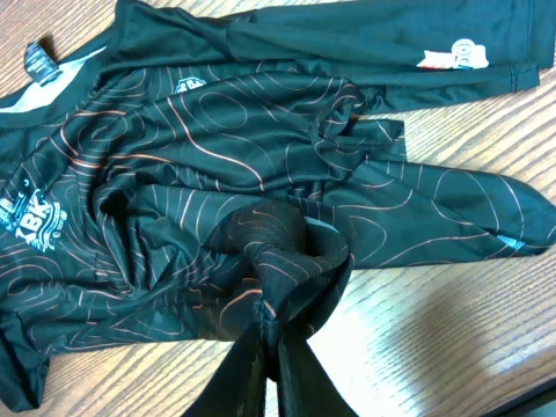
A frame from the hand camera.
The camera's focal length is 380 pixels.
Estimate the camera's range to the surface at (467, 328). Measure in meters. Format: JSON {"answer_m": 0.315}
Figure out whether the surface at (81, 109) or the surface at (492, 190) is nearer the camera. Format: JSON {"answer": "surface at (492, 190)"}
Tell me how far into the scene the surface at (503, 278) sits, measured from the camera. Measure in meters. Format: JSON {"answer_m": 0.310}
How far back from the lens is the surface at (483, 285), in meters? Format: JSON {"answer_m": 0.312}
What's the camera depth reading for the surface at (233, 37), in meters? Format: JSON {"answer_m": 0.322}
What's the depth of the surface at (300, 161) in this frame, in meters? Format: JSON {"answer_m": 0.324}
